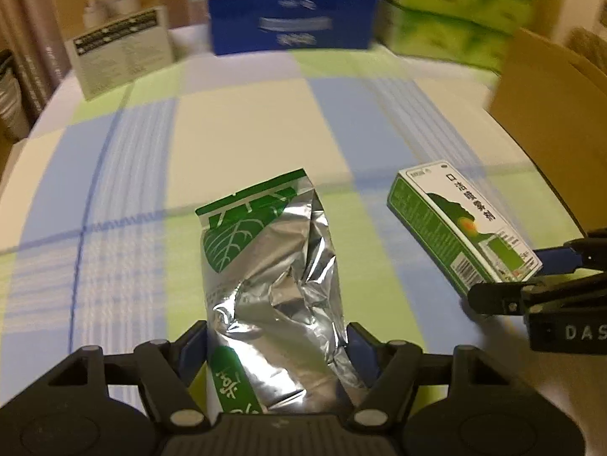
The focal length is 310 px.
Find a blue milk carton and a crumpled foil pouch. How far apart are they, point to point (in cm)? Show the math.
Blue milk carton: pixel (291, 21), depth ≈ 33.4 cm
Crumpled foil pouch: pixel (270, 270), depth ≈ 13.6 cm
Offset in the image plane ≈ 31.4 cm
Depth offset = 33.4 - 13.6 = 19.8 cm
Distance = √(offset in the image plane² + depth offset²) = √(31.4² + 19.8²) = 37.1 cm
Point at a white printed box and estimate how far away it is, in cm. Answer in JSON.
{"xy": [122, 51], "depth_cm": 29.7}
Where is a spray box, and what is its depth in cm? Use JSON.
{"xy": [463, 227], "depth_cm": 17.4}
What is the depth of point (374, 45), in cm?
39.6
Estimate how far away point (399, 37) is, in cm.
35.4
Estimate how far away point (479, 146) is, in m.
0.272
